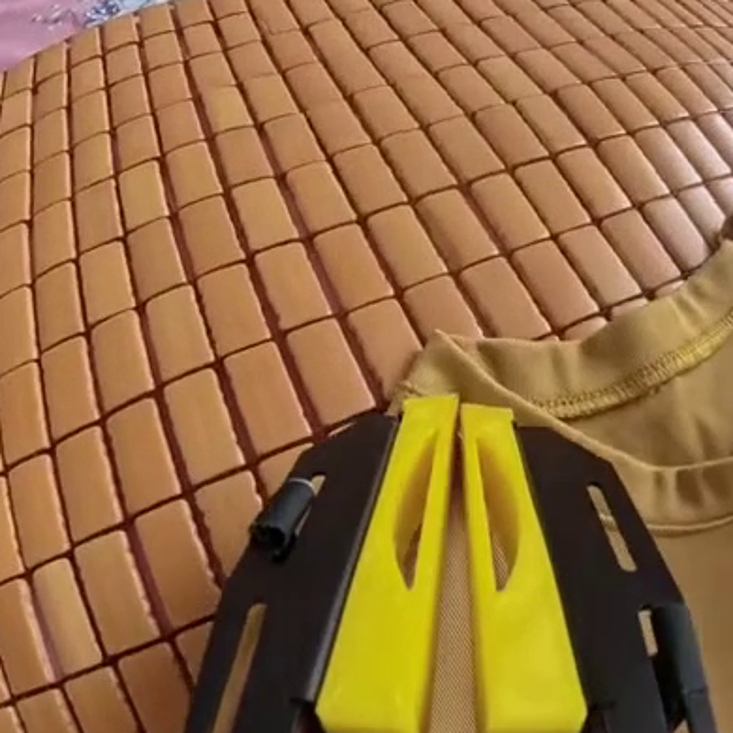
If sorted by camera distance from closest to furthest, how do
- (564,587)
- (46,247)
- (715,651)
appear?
(564,587)
(715,651)
(46,247)

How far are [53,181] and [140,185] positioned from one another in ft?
0.174

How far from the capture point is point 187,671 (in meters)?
0.146

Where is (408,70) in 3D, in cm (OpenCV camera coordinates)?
(1.7, -15.2, 25.0)

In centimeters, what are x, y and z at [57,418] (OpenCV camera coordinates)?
(-11.6, 1.7, 18.2)

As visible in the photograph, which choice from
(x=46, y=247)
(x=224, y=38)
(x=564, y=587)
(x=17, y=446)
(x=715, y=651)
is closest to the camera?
(x=564, y=587)

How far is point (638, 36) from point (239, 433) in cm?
31.6

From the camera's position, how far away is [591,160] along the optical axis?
0.722 feet

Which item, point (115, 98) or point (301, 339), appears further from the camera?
point (115, 98)

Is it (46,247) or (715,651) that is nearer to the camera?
(715,651)

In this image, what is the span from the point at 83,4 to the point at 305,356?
348 millimetres

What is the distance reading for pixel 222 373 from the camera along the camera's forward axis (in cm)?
18.6

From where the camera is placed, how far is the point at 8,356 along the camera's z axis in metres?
0.195

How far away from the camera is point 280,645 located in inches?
2.70

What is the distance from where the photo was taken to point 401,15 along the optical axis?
273 millimetres

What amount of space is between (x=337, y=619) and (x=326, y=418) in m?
0.107

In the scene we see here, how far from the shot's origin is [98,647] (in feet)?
0.490

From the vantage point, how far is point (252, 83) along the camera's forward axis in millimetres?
253

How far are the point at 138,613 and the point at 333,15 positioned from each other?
12.28 inches

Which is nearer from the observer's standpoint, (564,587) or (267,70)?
(564,587)

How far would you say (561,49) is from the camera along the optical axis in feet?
0.837

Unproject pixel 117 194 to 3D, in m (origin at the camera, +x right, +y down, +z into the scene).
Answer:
(-0.116, -0.078, 0.228)

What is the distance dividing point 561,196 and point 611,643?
0.194 metres
